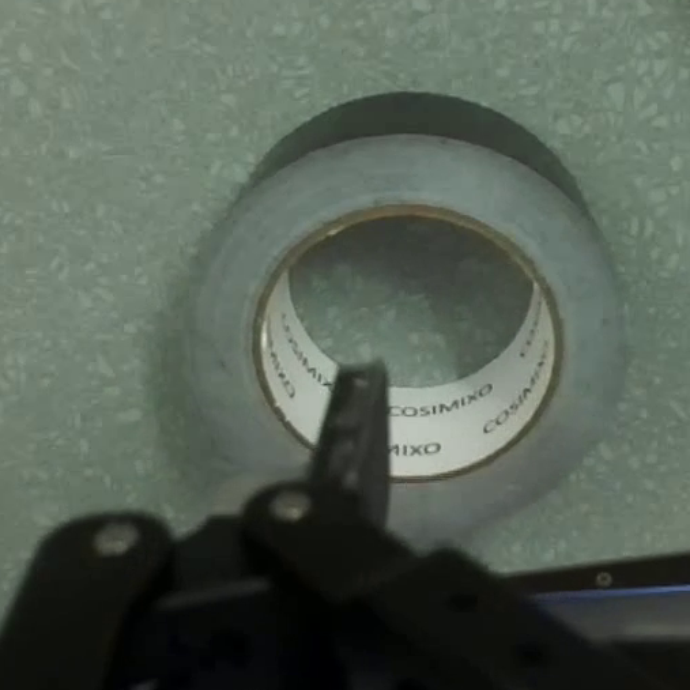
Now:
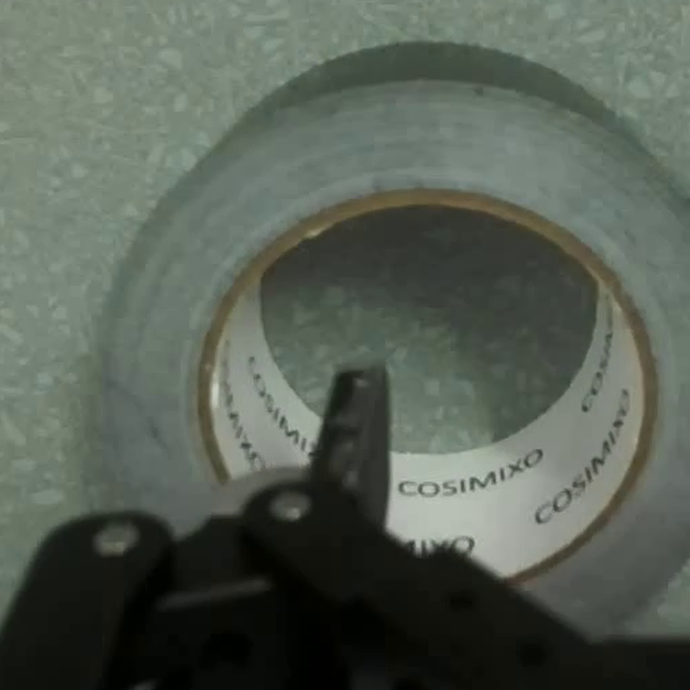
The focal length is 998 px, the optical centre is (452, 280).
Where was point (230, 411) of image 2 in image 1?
[271, 351]
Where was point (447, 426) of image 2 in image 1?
[424, 367]
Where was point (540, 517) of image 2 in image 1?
[487, 429]
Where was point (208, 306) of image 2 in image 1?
[261, 280]
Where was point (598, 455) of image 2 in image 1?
[527, 386]
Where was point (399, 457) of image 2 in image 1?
[387, 389]
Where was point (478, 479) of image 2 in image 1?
[445, 405]
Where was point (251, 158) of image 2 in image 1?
[292, 185]
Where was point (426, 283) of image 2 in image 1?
[409, 262]
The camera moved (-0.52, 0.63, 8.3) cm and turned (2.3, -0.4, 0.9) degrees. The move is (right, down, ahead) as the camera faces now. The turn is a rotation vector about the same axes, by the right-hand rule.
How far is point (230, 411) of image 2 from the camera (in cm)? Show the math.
Same point in image 1: (271, 351)
Lens distortion: small
Corrected for the turn = (271, 351) rotated by (-2.3, 0.4, -0.9) degrees = (279, 394)
Disparity in x = 279 - 230 = 49 px
Pixels from centre = 279 - 452 = -173 px
Depth = (focal length * move right - pixels from centre * move ahead) / disparity = (998 * (-0.52) - (-173) * 8.3) / 49 = (-518.96 - (-1435.9)) / 49 = 916.94 / 49 = 18.7 cm
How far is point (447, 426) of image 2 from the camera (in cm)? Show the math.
Same point in image 1: (424, 367)
Lens distortion: small
Corrected for the turn = (424, 367) rotated by (-2.3, 0.4, -0.9) degrees = (433, 408)
Disparity in y = 408 - 426 = -18 px
Pixels from centre = 408 - 280 = 128 px
Depth = (focal length * move down - pixels from centre * move ahead) / disparity = (998 * 0.63 - 128 * 8.3) / (-18) = (628.74 - 1062.4) / (-18) = -433.66 / (-18) = 24.1 cm
